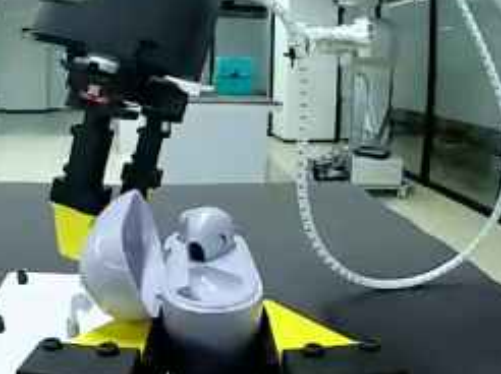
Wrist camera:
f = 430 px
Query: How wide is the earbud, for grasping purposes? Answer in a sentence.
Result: It's about 1.5 centimeters across.
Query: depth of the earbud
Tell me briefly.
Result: Maybe 11.6 centimeters.
